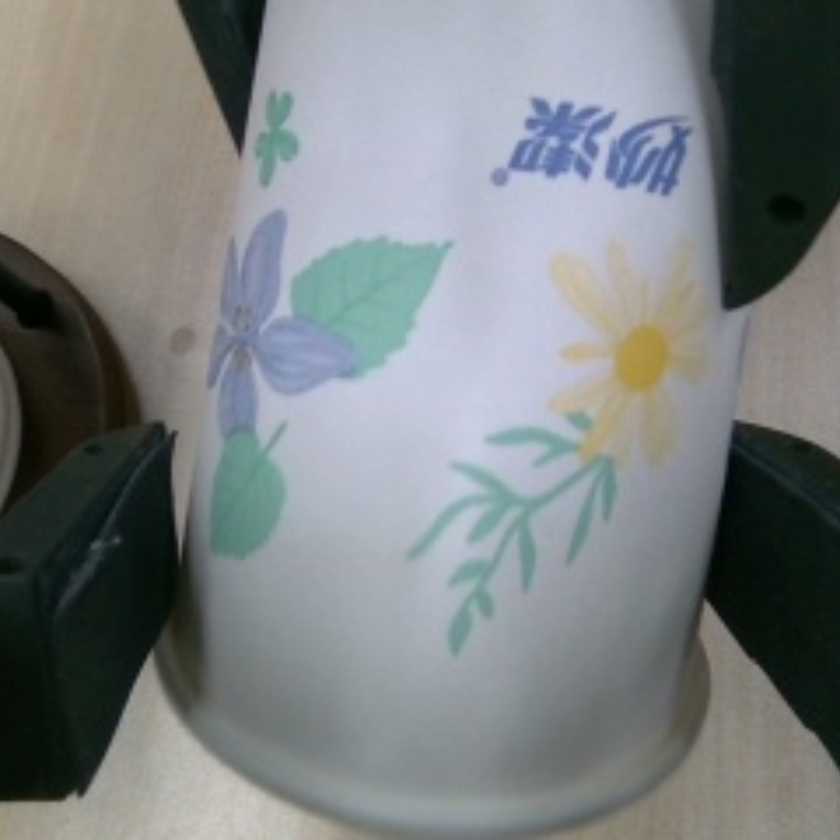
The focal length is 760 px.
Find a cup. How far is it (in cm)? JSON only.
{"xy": [432, 666], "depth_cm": 6.2}
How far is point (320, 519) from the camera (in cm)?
6.2
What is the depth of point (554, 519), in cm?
6.0
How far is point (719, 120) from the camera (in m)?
0.057
